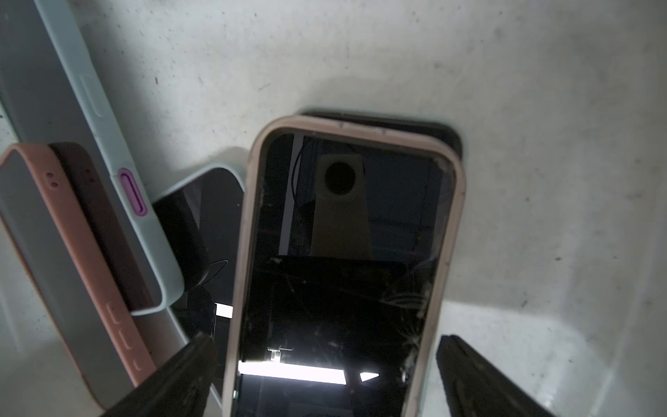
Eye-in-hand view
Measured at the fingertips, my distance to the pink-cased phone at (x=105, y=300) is 11.2 centimetres.
